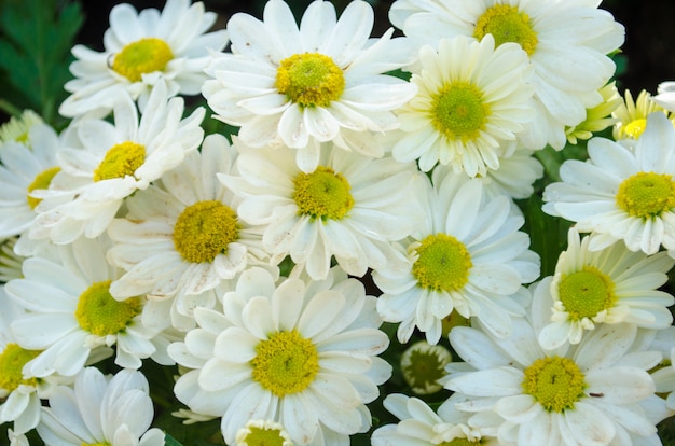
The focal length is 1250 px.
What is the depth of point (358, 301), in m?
0.31
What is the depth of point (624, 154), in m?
0.33
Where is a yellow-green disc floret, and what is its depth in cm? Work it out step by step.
Location: (310, 80)
Edges: (276, 73), (344, 85)
Apparent size = √((344 − 276)² + (85 − 73)²) = 69 px
Actual size ≈ 1.7 cm
Distance from the camera = focal length × actual size ÷ apparent size = 1250 × 1.7 ÷ 69 = 30.8 cm
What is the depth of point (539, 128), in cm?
32.5
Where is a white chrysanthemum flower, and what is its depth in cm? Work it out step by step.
Location: (328, 206)
Edges: (220, 180), (421, 219)
Apparent size = √((421 − 220)² + (219 − 180)²) = 205 px
Actual size ≈ 5.0 cm
Distance from the camera = focal length × actual size ÷ apparent size = 1250 × 5.0 ÷ 205 = 30.5 cm
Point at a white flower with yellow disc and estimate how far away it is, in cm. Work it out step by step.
Location: (183, 238)
Edges: (147, 322), (226, 141)
Apparent size = √((226 − 147)² + (322 − 141)²) = 197 px
Actual size ≈ 5.1 cm
Distance from the camera = focal length × actual size ÷ apparent size = 1250 × 5.1 ÷ 197 = 32.4 cm
